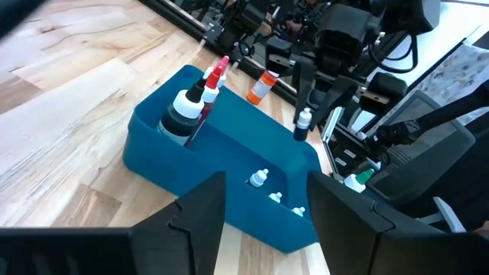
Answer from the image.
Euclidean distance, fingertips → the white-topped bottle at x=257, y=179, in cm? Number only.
21.3
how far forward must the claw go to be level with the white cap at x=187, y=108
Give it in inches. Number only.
5.3
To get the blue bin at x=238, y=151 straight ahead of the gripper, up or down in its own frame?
down
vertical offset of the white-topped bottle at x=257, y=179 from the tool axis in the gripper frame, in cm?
down by 10.1
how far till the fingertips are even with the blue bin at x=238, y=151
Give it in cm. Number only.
28.4
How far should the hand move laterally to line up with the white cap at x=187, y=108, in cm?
left by 6.6
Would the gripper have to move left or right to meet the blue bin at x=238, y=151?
left
